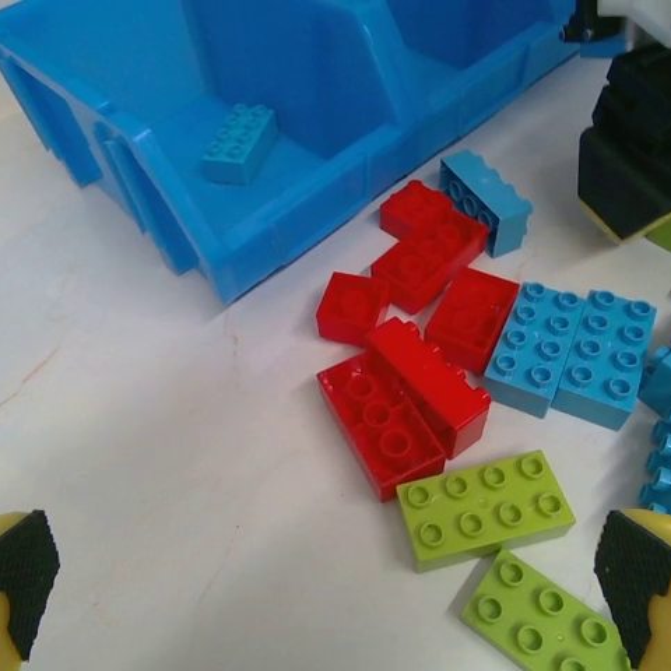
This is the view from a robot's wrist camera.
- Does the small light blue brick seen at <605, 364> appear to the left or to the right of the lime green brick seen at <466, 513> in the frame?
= right
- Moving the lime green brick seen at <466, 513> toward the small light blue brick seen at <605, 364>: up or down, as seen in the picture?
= up
